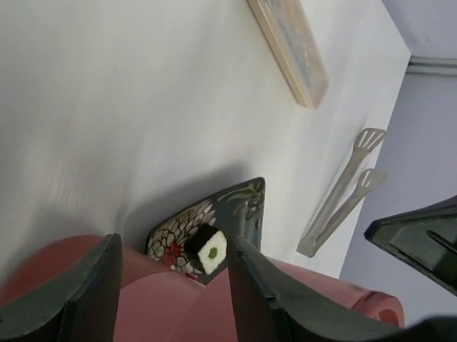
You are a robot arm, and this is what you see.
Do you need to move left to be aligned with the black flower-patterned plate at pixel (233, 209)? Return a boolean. False
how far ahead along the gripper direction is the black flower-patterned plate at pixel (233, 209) 0.202 m.
